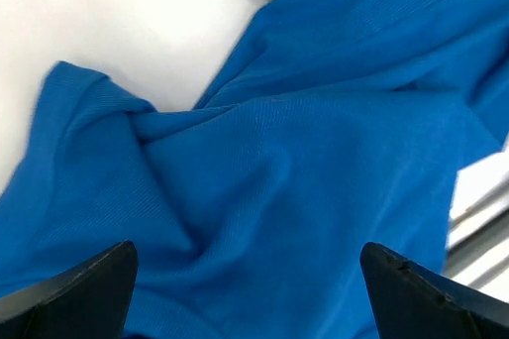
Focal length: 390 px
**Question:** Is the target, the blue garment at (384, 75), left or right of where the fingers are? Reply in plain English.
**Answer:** Right, judging by the image.

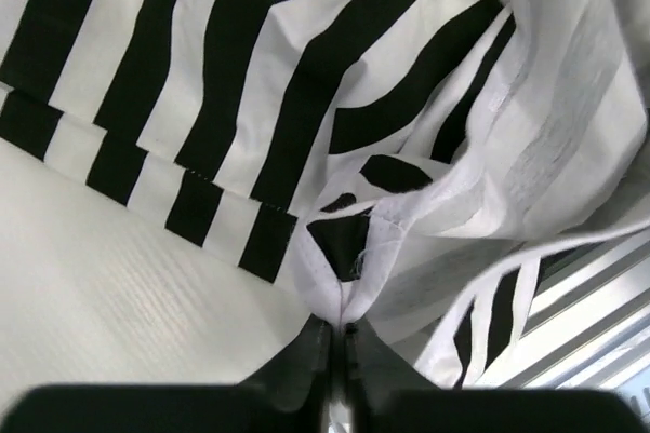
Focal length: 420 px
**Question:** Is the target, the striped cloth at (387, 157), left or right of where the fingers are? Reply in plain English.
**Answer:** Right, judging by the image.

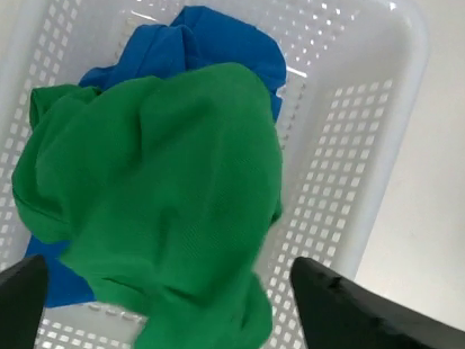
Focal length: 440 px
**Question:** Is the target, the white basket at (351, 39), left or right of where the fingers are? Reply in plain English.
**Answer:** Right, judging by the image.

